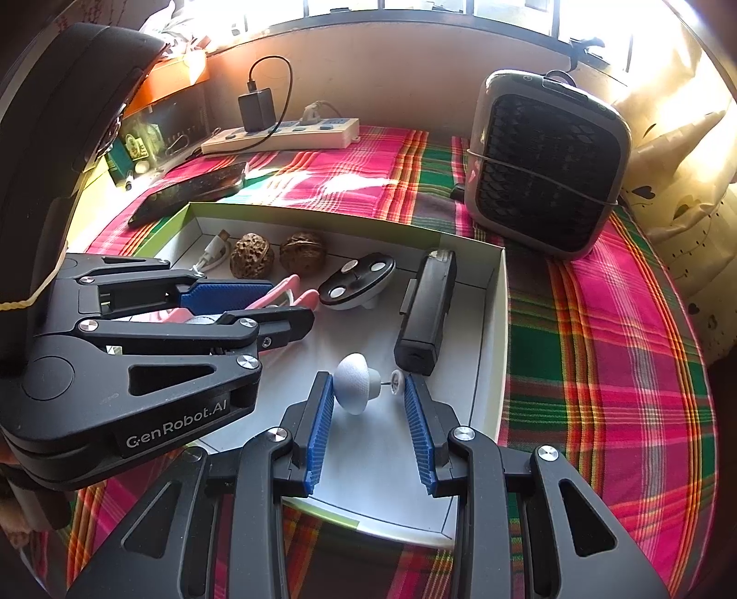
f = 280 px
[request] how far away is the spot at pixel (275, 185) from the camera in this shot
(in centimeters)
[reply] It's 26.1 centimeters away.
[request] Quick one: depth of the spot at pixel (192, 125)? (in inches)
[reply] Depth: 16.6 inches.
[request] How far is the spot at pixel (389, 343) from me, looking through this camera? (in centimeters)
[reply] I'd say 14.8 centimeters.
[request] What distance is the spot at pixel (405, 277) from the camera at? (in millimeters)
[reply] About 173 millimeters.
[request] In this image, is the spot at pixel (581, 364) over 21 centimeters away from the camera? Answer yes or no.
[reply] No
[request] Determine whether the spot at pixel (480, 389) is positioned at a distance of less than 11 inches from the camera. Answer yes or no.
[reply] Yes
